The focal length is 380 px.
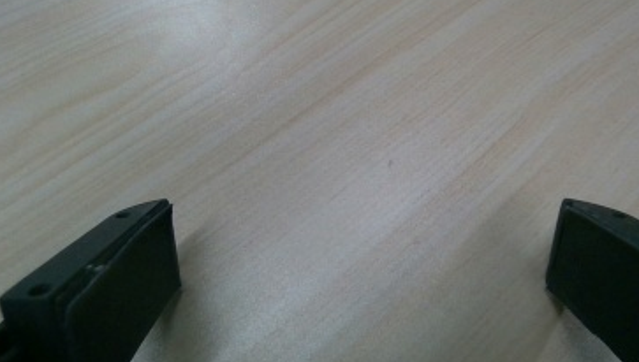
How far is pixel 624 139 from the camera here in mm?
131

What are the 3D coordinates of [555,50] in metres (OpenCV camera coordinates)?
(0.092, -0.051, 0.148)

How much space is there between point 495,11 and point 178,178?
0.460ft

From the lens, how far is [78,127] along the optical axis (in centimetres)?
13.0

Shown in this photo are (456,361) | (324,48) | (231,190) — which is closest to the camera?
(456,361)

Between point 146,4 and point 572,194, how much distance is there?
0.562ft

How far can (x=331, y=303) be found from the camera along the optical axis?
10.5 cm

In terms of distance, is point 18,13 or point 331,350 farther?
point 18,13

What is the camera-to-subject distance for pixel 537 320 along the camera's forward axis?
103 millimetres

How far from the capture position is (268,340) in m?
0.10

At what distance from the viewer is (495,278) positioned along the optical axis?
0.11m

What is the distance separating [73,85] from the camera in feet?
0.45

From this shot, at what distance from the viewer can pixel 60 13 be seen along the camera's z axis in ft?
0.50

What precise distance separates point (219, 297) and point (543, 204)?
0.10 m

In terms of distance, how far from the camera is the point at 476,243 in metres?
0.11

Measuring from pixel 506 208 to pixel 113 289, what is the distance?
10.8 centimetres

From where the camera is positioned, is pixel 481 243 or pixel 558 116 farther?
pixel 558 116

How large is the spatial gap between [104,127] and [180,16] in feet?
0.18

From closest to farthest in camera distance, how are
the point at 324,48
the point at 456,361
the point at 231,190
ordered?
1. the point at 456,361
2. the point at 231,190
3. the point at 324,48

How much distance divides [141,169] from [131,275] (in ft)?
0.19

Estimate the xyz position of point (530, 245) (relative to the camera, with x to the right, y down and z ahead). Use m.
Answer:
(0.063, 0.019, 0.113)

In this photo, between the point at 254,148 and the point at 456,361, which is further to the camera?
the point at 254,148

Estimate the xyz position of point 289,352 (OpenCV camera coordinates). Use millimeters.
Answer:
(-8, 45, 99)
